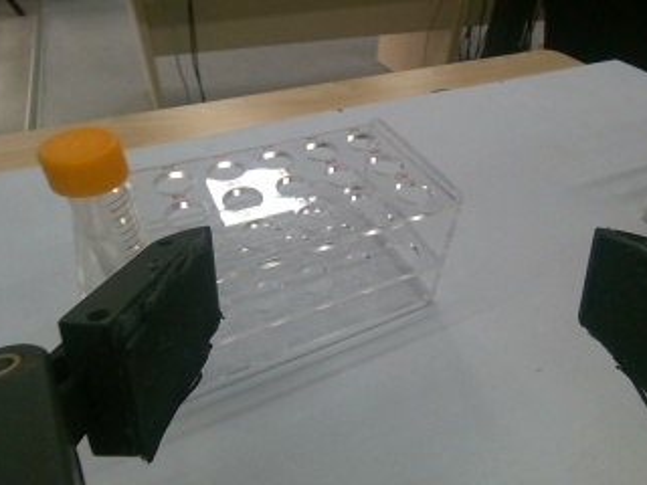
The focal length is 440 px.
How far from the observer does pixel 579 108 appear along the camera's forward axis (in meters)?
0.428

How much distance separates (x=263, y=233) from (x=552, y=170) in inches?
10.69

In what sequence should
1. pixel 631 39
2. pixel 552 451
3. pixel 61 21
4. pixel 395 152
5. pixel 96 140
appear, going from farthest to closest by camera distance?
pixel 61 21 → pixel 631 39 → pixel 395 152 → pixel 552 451 → pixel 96 140

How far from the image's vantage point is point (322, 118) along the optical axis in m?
0.392

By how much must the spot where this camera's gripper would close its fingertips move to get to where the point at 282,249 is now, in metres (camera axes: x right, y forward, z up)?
(-0.033, 0.061, -0.001)

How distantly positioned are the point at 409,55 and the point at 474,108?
169.8 cm

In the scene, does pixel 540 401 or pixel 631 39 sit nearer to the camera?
pixel 540 401

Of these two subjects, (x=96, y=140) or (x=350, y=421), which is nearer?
(x=96, y=140)

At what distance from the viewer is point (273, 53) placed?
2329 millimetres

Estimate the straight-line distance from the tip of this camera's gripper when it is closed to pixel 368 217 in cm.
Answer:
7.7

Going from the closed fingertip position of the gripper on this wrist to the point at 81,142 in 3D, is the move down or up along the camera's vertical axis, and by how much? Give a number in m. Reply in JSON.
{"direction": "up", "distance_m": 0.030}

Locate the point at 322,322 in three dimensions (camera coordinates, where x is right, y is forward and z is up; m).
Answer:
(0.000, 0.221, -0.040)

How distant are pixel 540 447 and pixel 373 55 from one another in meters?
2.436

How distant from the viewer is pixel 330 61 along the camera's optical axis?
2280 mm

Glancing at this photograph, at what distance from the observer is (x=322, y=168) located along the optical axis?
0.688ft

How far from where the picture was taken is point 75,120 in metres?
1.763

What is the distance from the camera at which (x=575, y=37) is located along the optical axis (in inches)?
48.93

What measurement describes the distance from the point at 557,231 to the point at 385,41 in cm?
220.2

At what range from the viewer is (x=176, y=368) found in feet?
0.259

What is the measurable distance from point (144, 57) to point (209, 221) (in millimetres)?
1445

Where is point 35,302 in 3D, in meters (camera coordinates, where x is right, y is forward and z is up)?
(-0.150, 0.238, -0.031)

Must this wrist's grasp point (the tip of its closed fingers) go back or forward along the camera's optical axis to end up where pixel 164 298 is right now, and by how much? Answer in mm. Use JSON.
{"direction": "back", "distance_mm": 35}

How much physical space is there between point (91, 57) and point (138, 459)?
2.522 metres

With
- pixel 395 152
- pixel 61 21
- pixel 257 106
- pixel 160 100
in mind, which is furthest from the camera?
pixel 61 21

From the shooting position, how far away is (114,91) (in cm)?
195.1

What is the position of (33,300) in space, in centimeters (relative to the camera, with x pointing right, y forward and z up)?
(-15.1, 23.9, -3.0)

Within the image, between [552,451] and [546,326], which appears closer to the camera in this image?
[552,451]
